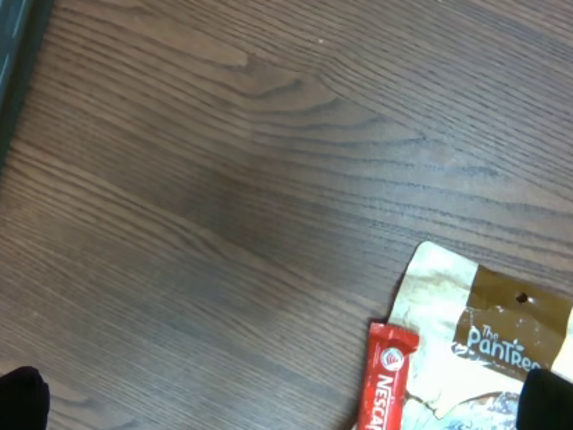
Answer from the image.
The red Nescafe stick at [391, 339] sits 23.1 cm from the gripper's fingertips.
